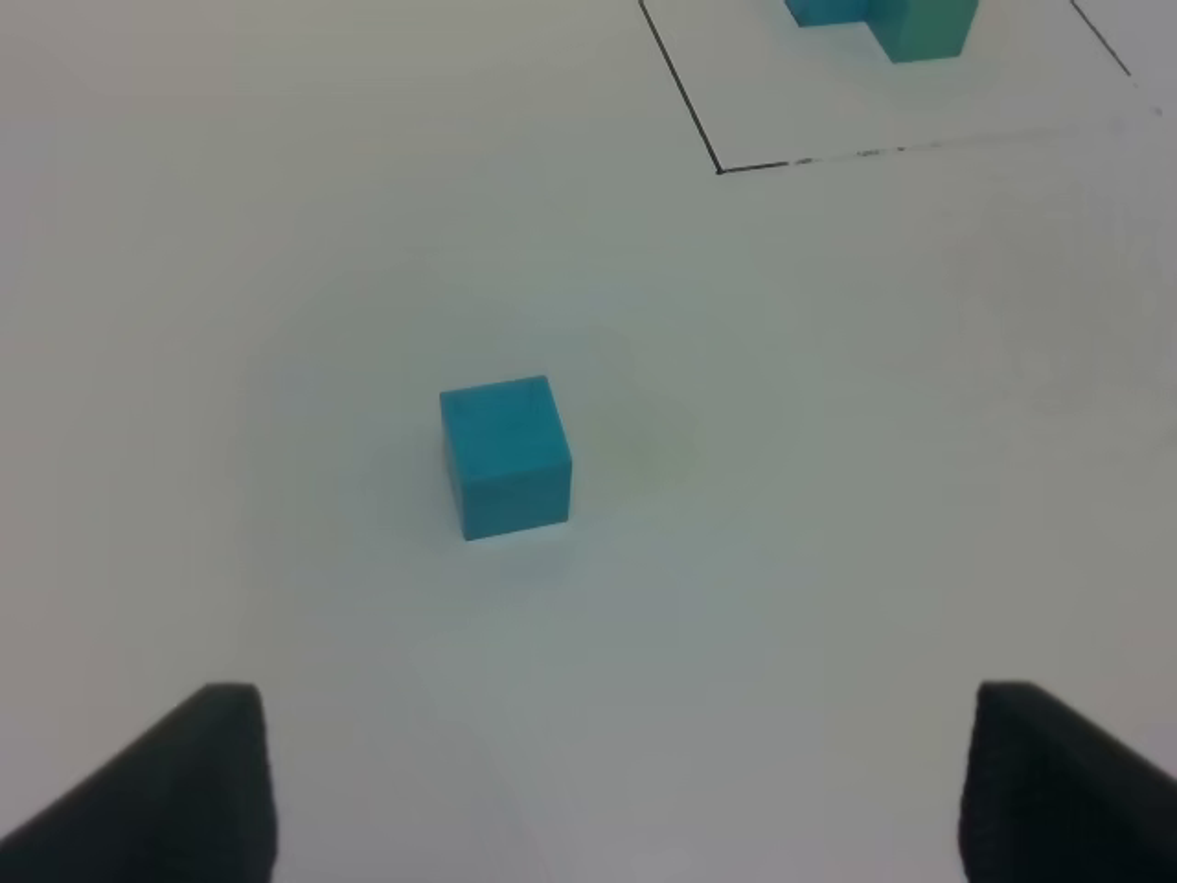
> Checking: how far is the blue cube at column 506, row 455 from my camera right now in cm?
Approximately 37.3 cm
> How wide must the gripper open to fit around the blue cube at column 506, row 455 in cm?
Approximately 4.1 cm
